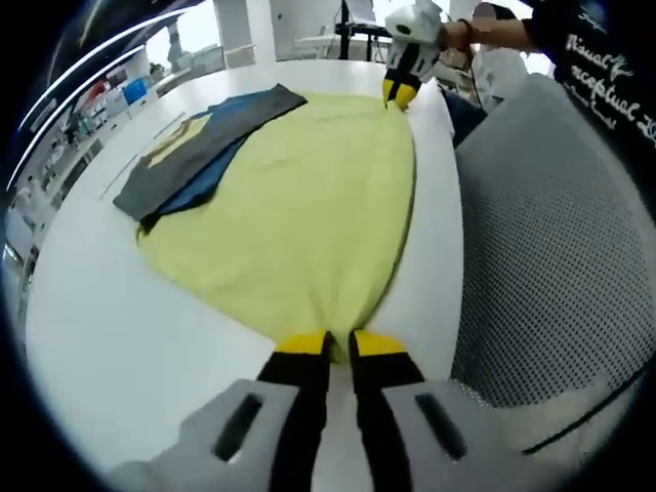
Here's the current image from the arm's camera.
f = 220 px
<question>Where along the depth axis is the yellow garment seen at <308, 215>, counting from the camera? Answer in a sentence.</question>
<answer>The yellow garment seen at <308, 215> lies at roughly 17.4cm from the camera.</answer>
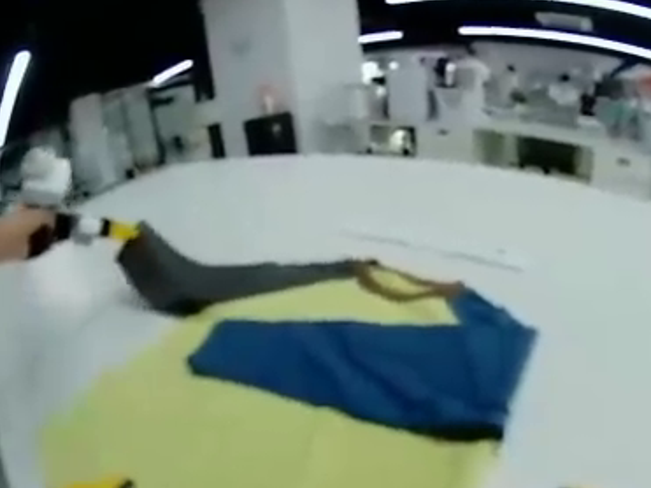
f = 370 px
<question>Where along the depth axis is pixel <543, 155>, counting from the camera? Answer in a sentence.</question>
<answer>Pixel <543, 155> lies at roughly 282.0cm from the camera.</answer>
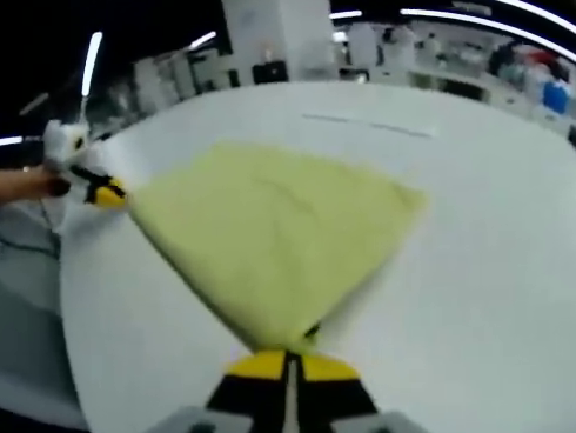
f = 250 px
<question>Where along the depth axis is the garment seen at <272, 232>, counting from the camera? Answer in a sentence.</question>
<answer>The garment seen at <272, 232> lies at roughly 20.5cm from the camera.</answer>
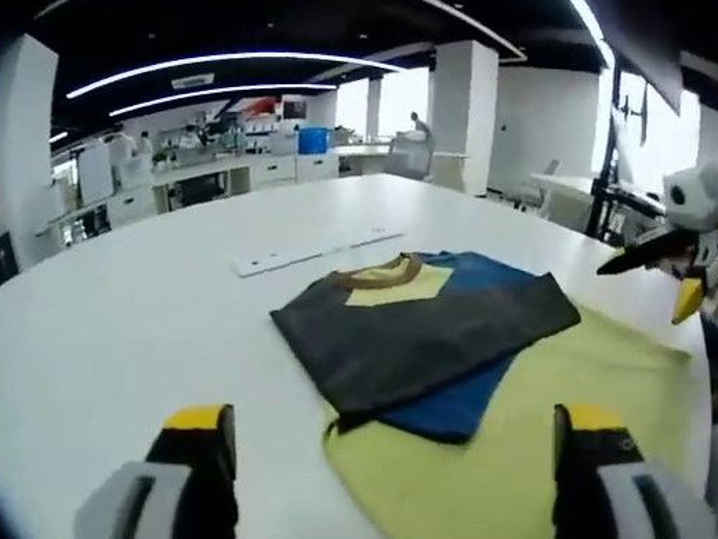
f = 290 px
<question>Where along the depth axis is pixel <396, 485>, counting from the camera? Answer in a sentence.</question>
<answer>Pixel <396, 485> lies at roughly 14.2cm from the camera.</answer>
